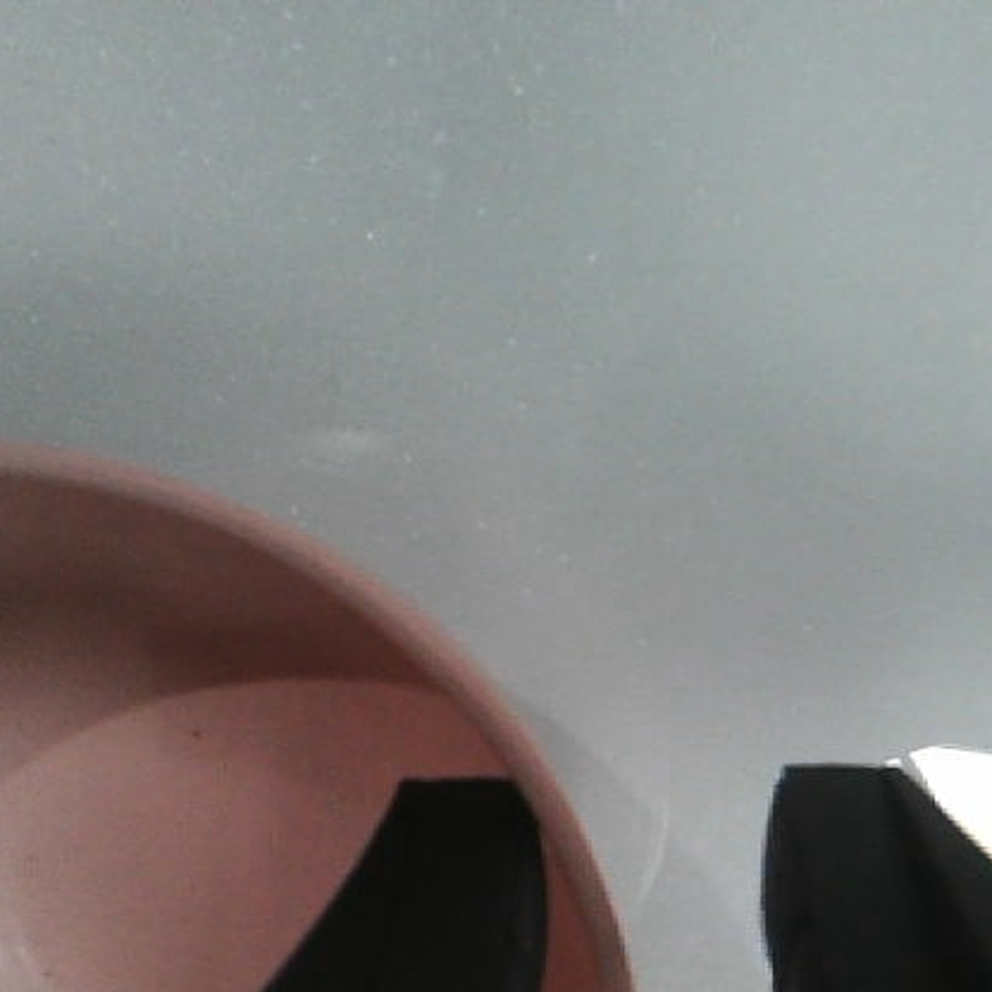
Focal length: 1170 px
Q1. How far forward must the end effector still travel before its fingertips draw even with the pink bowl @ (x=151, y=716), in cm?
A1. 4.8 centimeters.

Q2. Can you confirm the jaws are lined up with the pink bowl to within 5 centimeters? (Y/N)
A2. N.

